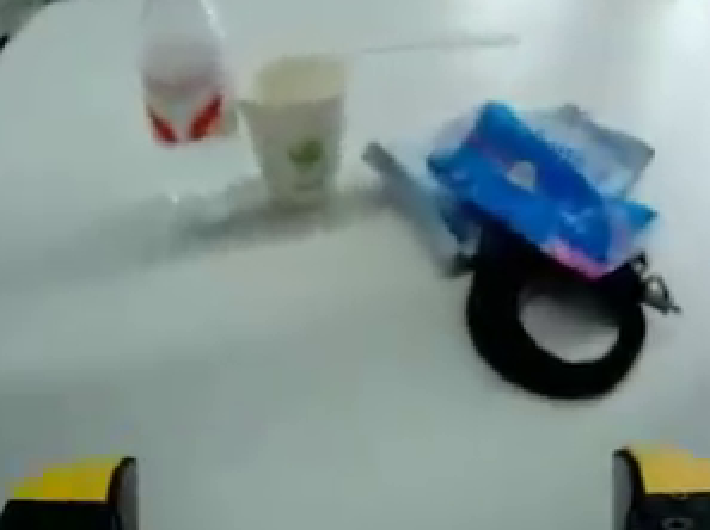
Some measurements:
Would it be wrong to say the plastic bottle at pixel column 185, row 75 is in the right half of the picture?
Answer:
yes
Measured horizontally, which is nearer the right border of the photo: the paper cup at pixel column 292, row 111 or the plastic bottle at pixel column 185, row 75?
Answer:
the paper cup
